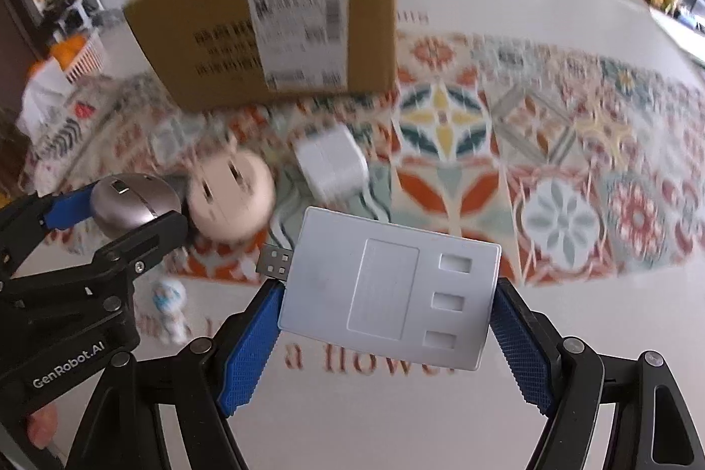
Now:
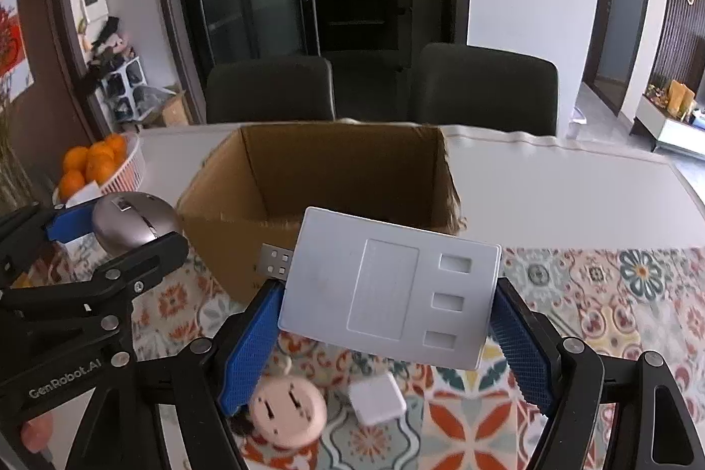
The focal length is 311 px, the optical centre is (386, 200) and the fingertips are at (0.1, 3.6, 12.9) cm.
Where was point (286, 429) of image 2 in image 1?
[223, 207]
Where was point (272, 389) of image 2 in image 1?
[211, 167]
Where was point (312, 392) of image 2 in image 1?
[255, 160]
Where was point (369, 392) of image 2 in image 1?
[322, 155]
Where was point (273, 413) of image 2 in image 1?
[210, 192]
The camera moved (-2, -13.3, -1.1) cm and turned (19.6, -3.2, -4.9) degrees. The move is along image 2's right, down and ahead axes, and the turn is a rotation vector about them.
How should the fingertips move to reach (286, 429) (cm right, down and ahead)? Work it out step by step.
In image 1: (223, 207)
Lens distortion: too large to triangulate
Estimated depth ≈ 20.3 cm
Right of the camera ≈ -8.6 cm
Down from the camera ≈ 19.7 cm
From the fingertips = (right, down, depth) − fingertips = (-8.6, 19.7, 20.3) − (0.1, 3.6, 12.9) = (-8.7, 16.1, 7.4) cm
Between the fingers? no
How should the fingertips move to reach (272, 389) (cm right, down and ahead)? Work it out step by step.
In image 1: (211, 167)
Lens distortion: too large to triangulate
Estimated depth ≈ 22.7 cm
Right of the camera ≈ -10.2 cm
Down from the camera ≈ 17.0 cm
From the fingertips = (right, down, depth) − fingertips = (-10.2, 17.0, 22.7) − (0.1, 3.6, 12.9) = (-10.3, 13.4, 9.8) cm
Between the fingers? no
